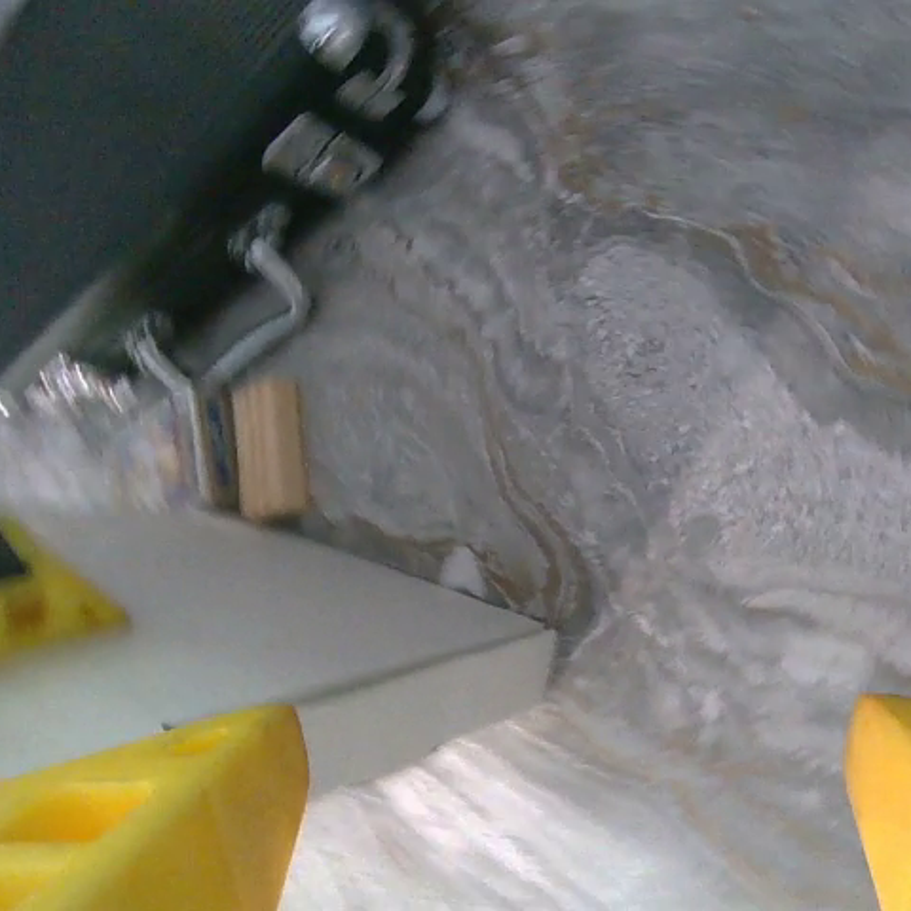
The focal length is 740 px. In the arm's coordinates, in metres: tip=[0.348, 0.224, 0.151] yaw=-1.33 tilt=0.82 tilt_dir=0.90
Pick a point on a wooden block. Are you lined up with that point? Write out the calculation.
Wooden block: pixel (272, 469)
Going straight down, the gripper lands at: (843, 652)
Error right in the image ≈ -0.231 m
Error up in the image ≈ 0.071 m
Image right, in the arm's axes = (cos(yaw), sin(yaw)) = (cos(-1.33), sin(-1.33)) = (0.238, -0.971)
Image up, in the arm's axes = (-sin(yaw), cos(yaw)) = (0.971, 0.238)
Move = error right * image right + error up * image up = -0.231 * (0.238, -0.971) + 0.071 * (0.971, 0.238) = (0.014, 0.241) m
Goal = tip + move = (0.348, 0.224) + (0.014, 0.241) = (0.362, 0.465) m
Length of the move = sqrt(0.014^2 + 0.241^2) = 0.241 m
Lined up (within 0.02 m)? 0.241 >= 0.02, so no
